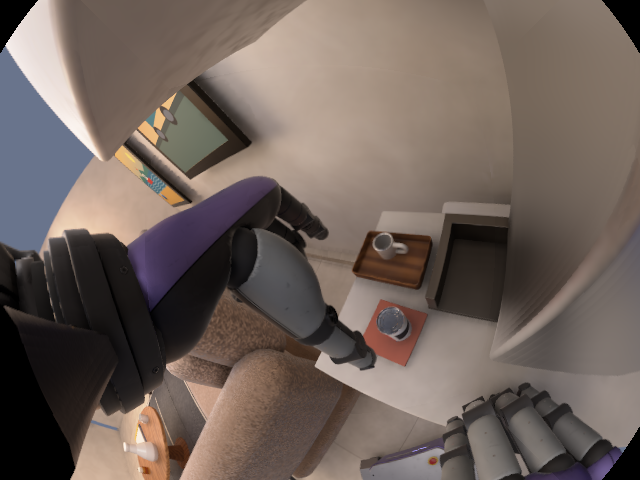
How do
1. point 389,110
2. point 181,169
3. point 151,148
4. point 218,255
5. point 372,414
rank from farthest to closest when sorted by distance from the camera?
1. point 151,148
2. point 181,169
3. point 372,414
4. point 389,110
5. point 218,255

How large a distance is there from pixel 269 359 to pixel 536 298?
0.616 m

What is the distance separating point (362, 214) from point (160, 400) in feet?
12.092

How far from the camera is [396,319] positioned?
0.371 m

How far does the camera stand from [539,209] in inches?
4.30

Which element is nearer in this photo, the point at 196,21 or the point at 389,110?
the point at 196,21

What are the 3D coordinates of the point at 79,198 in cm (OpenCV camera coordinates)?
(-418.7, -72.2, 219.7)

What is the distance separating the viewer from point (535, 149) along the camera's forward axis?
4.15 inches

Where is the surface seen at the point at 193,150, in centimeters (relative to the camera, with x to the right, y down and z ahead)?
(-69.4, -49.1, 102.1)

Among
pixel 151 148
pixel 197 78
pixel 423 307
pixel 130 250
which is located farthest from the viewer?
pixel 151 148

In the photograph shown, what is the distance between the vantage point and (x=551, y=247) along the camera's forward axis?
79 mm

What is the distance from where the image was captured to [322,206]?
126.4 centimetres

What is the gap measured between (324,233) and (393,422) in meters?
1.260

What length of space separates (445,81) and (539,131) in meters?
0.475

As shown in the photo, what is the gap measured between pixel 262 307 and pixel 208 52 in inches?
10.55

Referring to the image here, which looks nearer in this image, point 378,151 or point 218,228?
point 218,228

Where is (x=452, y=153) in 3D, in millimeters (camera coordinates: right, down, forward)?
(414, -270, 577)

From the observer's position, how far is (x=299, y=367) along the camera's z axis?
1.957ft

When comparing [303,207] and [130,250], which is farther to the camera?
[303,207]

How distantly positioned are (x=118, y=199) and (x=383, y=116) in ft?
14.507

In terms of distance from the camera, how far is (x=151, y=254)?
76 millimetres

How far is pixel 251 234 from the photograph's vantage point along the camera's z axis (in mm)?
132

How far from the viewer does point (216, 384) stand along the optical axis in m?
0.566
